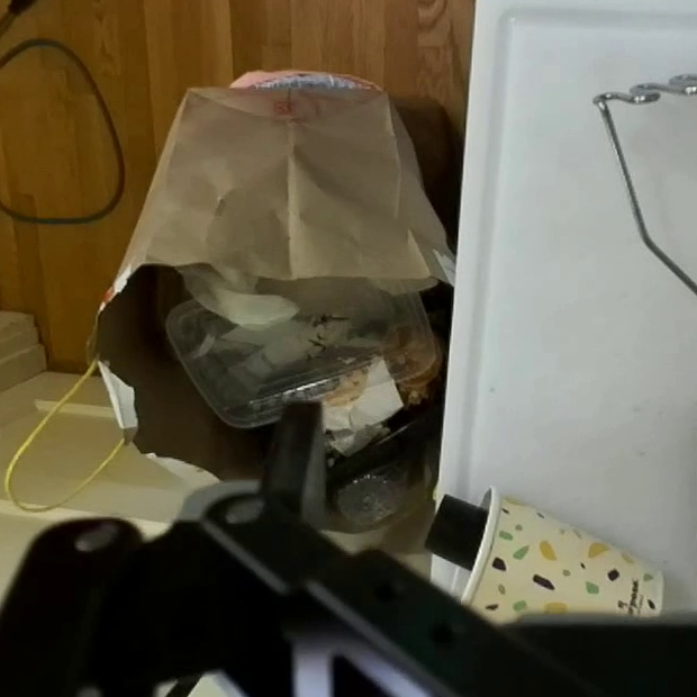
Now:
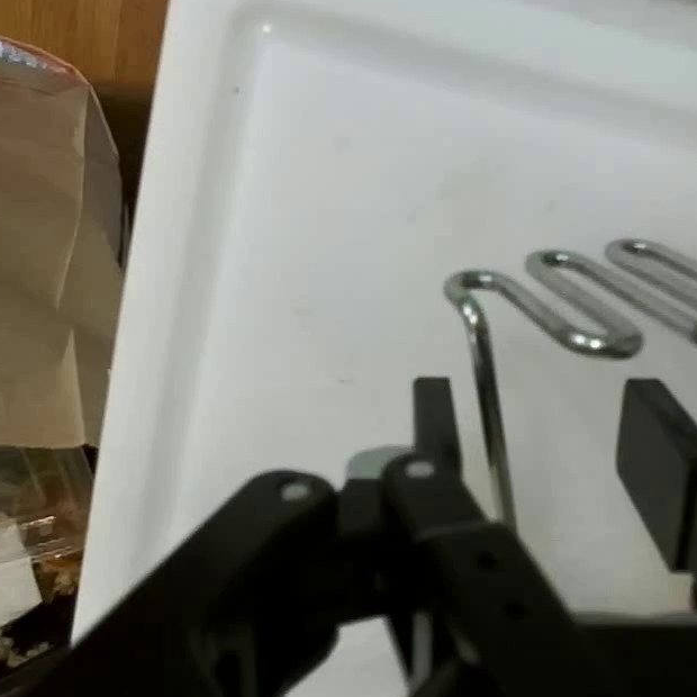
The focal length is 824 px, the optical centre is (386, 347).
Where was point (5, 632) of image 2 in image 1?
[384, 424]
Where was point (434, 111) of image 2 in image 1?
[587, 38]
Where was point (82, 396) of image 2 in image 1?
[423, 256]
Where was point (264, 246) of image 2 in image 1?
[522, 110]
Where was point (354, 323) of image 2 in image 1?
[564, 137]
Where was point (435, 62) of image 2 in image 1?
[584, 17]
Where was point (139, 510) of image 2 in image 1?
[479, 242]
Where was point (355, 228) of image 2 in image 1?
[560, 95]
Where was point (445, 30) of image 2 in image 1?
[587, 4]
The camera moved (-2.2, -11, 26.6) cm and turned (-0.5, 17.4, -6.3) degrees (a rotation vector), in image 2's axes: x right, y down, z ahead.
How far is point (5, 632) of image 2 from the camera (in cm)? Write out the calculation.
In image 1: (384, 424)
Lens distortion: small
With the camera's turn undone = (384, 424) rotated by (0.5, -17.4, 6.3) degrees = (117, 405)
Disparity in y = 405 - 632 = -227 px
Pixels from centre = 405 - 347 = 58 px
Depth = (focal length · move down - pixels from centre · move ahead) / disparity = (824 · (-11) - 58 · 26.6) / (-227) = (-9064 - 1542.8) / (-227) = -10606.8 / (-227) = 46.7 cm
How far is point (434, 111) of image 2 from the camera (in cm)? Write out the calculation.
In image 1: (587, 38)
Lens distortion: small
With the camera's turn undone = (587, 38) rotated by (0.5, -17.4, 6.3) degrees = (366, 50)
Disparity in x = 366 - 434 = -68 px
Pixels from centre = 366 - 386 = -20 px
Depth = (focal length · move right - pixels from centre · move ahead) / disparity = (824 · (-2.2) - (-20) · 26.6) / (-68) = (-1812.8 - (-532)) / (-68) = -1280.8 / (-68) = 18.8 cm
